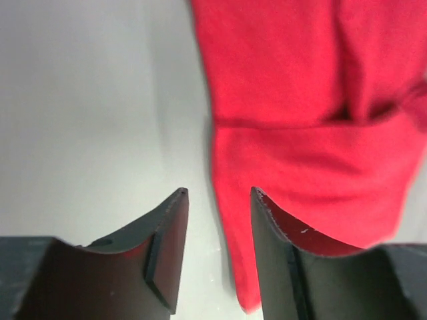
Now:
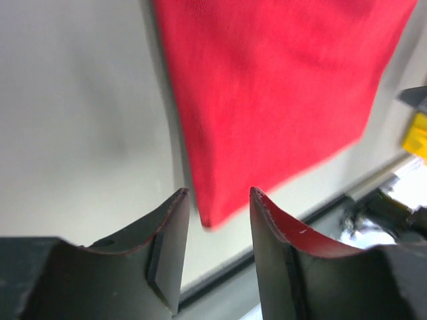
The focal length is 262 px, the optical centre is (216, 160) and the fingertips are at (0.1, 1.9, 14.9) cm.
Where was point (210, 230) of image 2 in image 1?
[246, 311]
